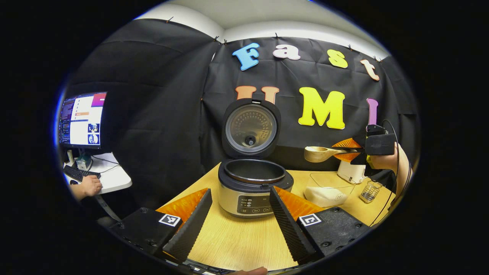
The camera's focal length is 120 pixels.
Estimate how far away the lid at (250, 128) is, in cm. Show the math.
Real size ≈ 20.0 cm
Endpoints: (223, 128), (279, 128)
Size in pixels = 279 - 223 = 56 px
Depth = focal length · real size / size in pixels = 120 · 20.0 / 56 = 42.9 cm
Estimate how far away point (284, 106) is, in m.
0.708
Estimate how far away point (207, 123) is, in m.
0.856
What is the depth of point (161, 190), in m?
0.634
